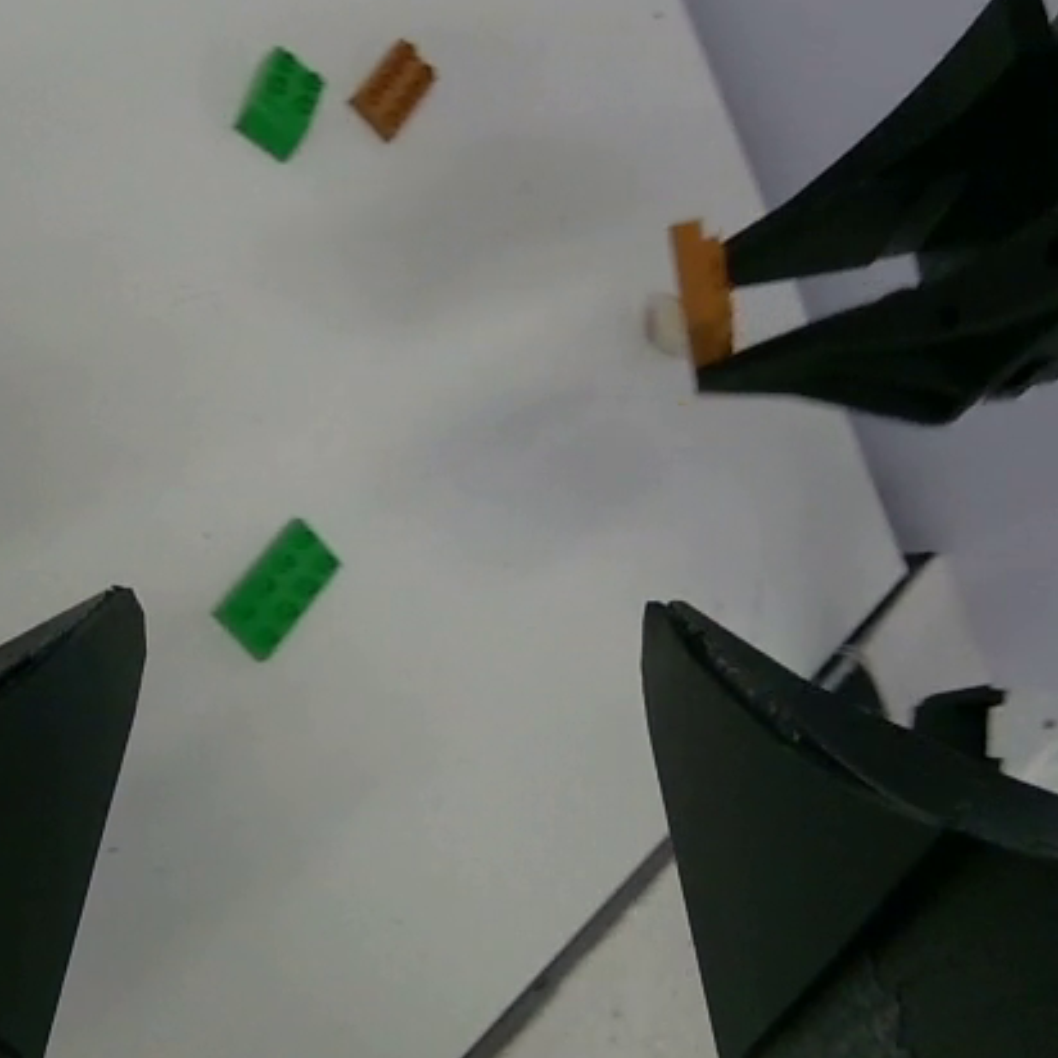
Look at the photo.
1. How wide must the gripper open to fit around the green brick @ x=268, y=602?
About 3.1 cm, judging by the image.
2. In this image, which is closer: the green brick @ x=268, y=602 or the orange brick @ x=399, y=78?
the green brick
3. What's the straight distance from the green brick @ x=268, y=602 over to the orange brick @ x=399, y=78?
They're about 31.9 cm apart.
